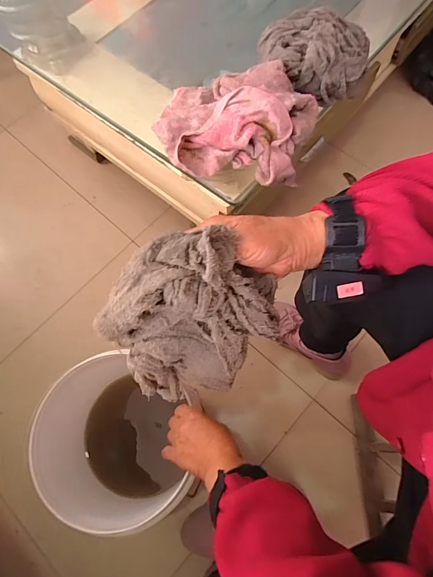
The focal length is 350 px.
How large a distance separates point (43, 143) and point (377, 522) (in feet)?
4.075

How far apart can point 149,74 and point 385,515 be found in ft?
3.331

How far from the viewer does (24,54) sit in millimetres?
760

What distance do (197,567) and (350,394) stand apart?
0.458 m

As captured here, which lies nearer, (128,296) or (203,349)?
(128,296)

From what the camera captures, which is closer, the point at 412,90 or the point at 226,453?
the point at 226,453

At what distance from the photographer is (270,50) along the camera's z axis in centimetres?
47.8

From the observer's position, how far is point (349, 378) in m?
0.776

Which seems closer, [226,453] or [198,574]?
[226,453]

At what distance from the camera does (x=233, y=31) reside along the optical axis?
816 mm

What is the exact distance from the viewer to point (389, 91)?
3.343 feet

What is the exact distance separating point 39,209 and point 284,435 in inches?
33.81

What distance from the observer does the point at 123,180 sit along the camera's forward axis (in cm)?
99.6

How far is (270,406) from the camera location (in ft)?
2.535

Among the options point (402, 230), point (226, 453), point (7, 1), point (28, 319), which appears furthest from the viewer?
point (28, 319)

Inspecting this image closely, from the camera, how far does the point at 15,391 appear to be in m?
0.815

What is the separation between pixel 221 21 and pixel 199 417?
0.870 metres

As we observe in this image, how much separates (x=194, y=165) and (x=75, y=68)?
1.724 ft

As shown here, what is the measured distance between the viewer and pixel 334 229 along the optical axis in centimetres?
32.8

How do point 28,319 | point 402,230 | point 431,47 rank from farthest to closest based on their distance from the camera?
point 431,47, point 28,319, point 402,230

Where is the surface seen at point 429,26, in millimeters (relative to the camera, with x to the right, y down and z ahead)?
(569, -702, 947)

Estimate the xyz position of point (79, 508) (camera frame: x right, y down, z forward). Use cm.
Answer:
(-21.3, 34.2, 55.2)

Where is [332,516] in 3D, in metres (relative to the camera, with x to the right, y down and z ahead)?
(0.221, 0.435, 0.676)
